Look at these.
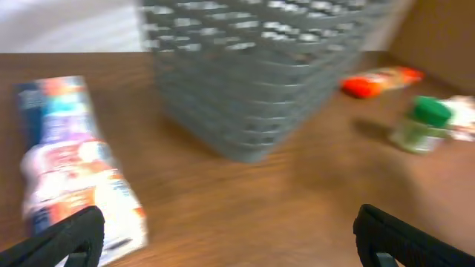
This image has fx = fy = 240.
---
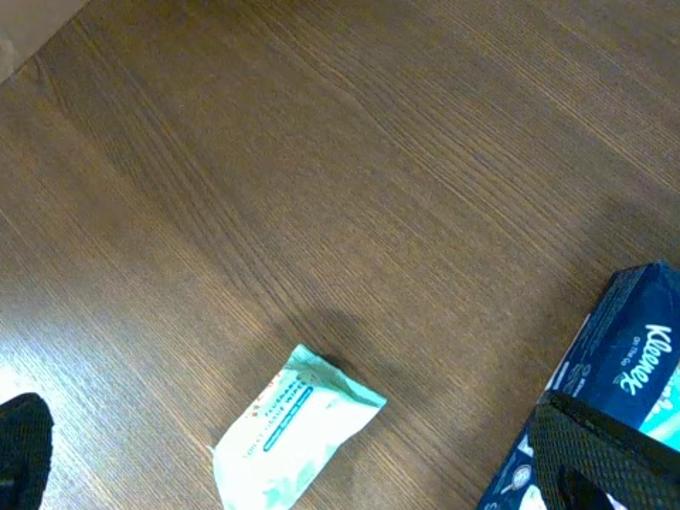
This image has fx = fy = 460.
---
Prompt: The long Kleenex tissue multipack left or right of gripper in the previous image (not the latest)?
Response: left

